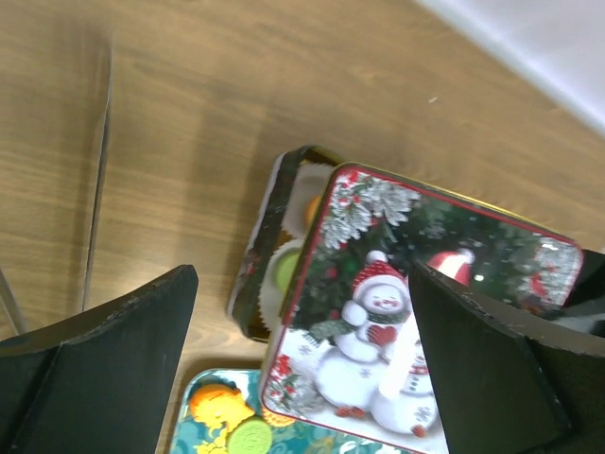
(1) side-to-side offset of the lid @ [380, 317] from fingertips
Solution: Right 4.8 centimetres.
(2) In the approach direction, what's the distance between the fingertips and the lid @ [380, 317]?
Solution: ~2.3 centimetres.
